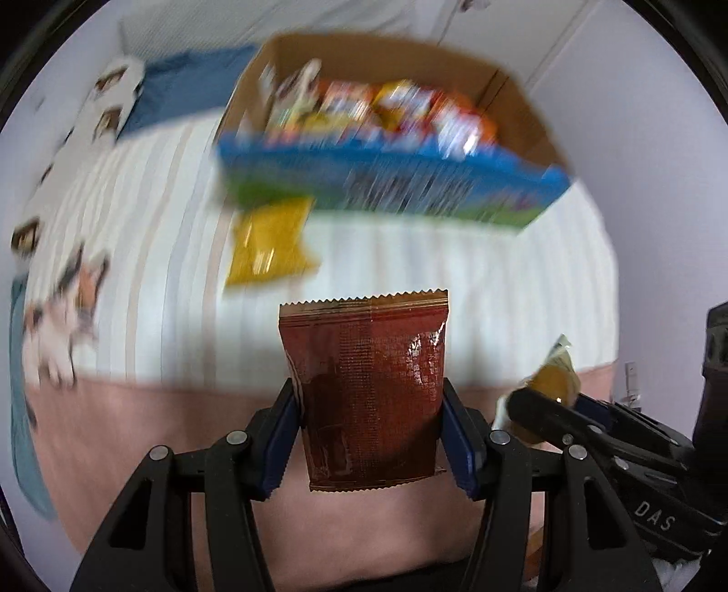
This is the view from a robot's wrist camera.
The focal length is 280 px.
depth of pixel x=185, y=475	57mm
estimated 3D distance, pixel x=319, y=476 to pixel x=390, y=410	43mm
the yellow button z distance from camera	No yellow button in this image
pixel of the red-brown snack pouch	x=364, y=382
